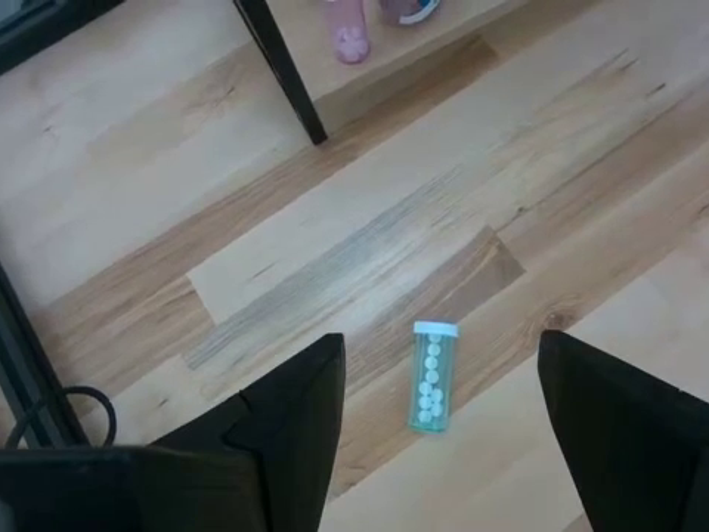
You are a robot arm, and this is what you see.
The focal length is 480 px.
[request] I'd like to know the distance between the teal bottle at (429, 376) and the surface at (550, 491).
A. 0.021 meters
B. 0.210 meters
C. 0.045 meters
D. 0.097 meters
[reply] D
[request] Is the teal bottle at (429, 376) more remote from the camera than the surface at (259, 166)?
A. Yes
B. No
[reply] B
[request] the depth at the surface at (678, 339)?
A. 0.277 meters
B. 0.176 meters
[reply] A
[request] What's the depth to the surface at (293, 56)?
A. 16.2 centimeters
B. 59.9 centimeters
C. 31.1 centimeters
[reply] C
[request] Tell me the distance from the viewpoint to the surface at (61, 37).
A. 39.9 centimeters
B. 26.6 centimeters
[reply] A
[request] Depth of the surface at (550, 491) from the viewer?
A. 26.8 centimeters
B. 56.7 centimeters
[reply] A
